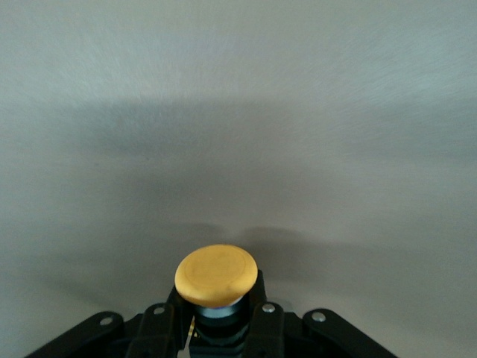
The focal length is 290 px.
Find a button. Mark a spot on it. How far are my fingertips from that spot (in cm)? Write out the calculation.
Where the fingertips would meet: pixel (221, 285), depth ≈ 16.4 cm
Button: pixel (218, 274), depth ≈ 13.6 cm
Forward = object depth − fingertip depth = 13.6 − 16.4 = -2.8 cm
Right of the fingertips ≈ 0.0 cm
Down from the fingertips ≈ -1.5 cm
Distance = √(forward² + right² + down²) = √((-2.8)² + 0.0² + (-1.5)²) = 3.2 cm
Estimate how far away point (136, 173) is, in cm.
18.4
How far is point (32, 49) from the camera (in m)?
0.170
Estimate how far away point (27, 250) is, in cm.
21.4
